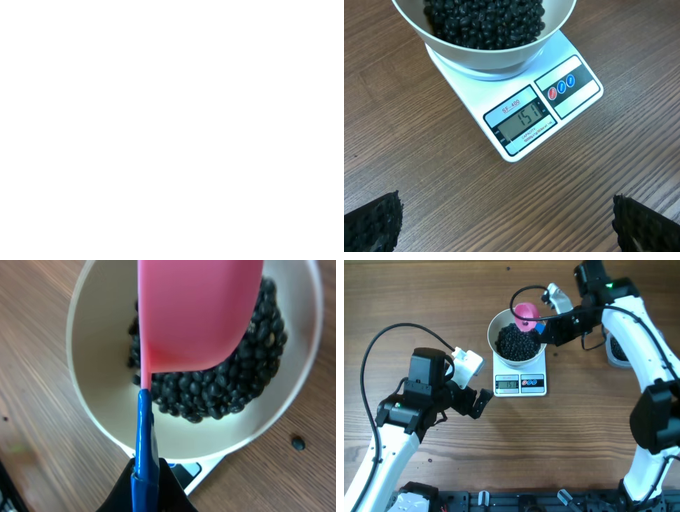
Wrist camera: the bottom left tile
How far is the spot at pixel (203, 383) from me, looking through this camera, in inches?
Somewhere near 7.1 inches.
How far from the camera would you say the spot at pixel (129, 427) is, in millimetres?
Somewhere near 185 millimetres.
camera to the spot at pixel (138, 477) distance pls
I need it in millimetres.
Roughly 63 millimetres from the viewpoint.
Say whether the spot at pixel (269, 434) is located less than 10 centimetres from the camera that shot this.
no
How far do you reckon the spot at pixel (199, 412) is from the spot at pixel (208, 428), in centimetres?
~1.7 centimetres
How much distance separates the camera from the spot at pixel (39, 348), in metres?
0.359 metres, roughly.
